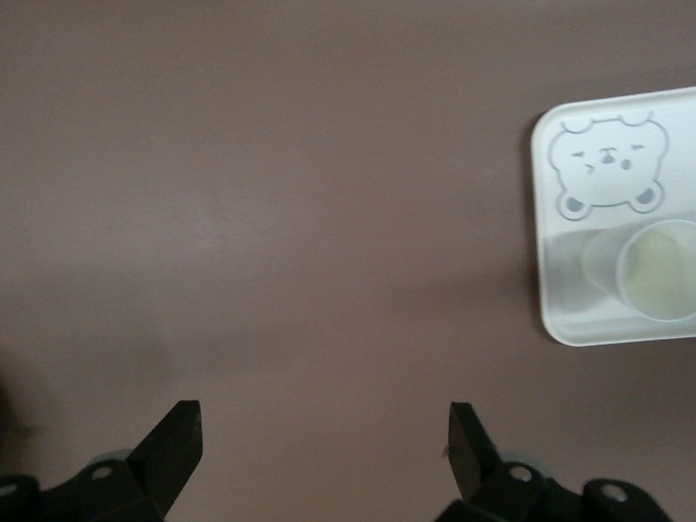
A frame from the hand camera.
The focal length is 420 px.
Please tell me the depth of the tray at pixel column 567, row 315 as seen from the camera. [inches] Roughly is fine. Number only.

16

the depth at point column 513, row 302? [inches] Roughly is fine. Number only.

16

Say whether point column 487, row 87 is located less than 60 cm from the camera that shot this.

Yes

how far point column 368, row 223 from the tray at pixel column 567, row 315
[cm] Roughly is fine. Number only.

21

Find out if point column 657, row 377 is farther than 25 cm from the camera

Yes

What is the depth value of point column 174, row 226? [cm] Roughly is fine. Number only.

42

